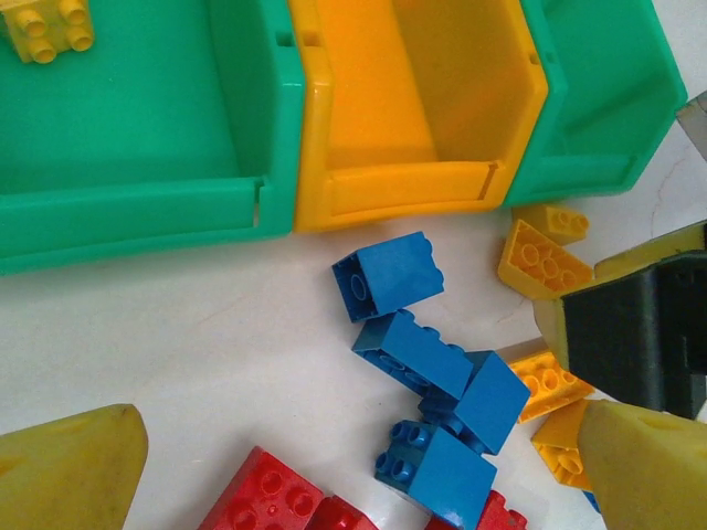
If motion from the large red lego at pixel (266, 497)'s position to the blue lego at pixel (391, 275)'s position continued one more equal step, would it end up to the right or left of the blue lego at pixel (391, 275)?
right
For a vector drawn from the large red lego at pixel (266, 497) to the blue lego at pixel (391, 275) in image coordinates, does its horizontal component point left or right?
right
